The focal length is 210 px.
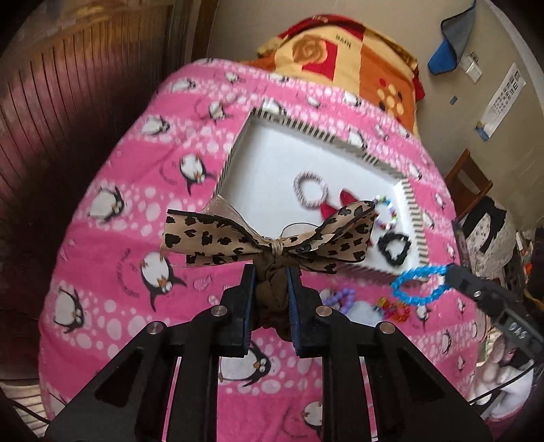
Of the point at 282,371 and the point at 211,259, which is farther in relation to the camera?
the point at 282,371

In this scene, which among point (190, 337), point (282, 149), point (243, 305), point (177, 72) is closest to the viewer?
point (190, 337)

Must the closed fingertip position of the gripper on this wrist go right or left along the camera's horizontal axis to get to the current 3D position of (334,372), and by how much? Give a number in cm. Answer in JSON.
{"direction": "right", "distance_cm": 2.0}

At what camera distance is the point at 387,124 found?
0.464 meters

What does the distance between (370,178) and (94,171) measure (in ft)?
1.934

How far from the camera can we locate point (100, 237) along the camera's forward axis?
0.177 meters

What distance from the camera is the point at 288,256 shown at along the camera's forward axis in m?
0.131

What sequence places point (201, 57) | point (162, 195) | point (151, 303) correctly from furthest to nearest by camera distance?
1. point (201, 57)
2. point (162, 195)
3. point (151, 303)

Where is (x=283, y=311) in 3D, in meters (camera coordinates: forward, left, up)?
(0.106, -0.007, -0.048)

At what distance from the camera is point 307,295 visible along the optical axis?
0.305 ft

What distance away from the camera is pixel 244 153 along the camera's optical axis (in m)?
0.293

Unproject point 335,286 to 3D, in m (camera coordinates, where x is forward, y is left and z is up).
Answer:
(0.239, -0.081, -0.078)

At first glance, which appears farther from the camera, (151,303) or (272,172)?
(272,172)

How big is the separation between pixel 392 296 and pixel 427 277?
0.068 metres

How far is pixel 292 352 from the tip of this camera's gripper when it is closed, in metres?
0.117

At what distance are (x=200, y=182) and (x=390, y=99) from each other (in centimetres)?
62.3

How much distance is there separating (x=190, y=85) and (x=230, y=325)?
421 millimetres

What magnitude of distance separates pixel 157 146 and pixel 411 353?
1.060ft

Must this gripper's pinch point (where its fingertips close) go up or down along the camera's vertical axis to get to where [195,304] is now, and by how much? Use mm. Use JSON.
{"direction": "down", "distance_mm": 44}

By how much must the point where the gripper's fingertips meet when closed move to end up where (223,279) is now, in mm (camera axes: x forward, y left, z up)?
(76, 46, -24)

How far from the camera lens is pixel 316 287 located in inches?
9.10

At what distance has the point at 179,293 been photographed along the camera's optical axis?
185 mm

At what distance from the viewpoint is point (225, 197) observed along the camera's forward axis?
0.248 m

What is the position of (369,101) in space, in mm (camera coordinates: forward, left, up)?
(473, -283, 345)

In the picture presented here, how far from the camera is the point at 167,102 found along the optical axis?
0.293 m

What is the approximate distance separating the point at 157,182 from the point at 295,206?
0.180 meters

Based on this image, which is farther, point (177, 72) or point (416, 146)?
point (416, 146)
